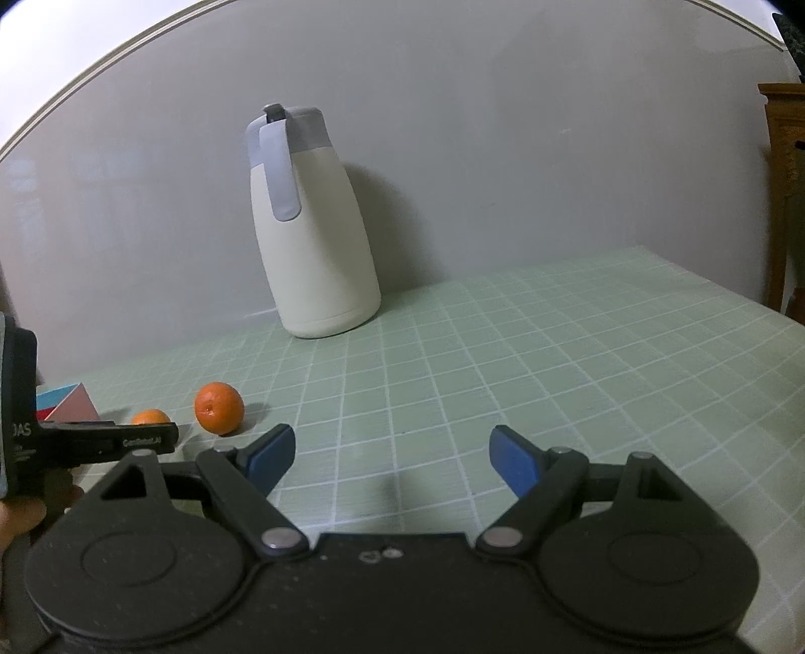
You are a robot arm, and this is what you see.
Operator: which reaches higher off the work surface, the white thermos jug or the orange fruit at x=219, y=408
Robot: The white thermos jug.
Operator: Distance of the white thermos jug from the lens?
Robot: About 38.6 cm.
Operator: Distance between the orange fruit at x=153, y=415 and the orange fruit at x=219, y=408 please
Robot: About 7.1 cm.
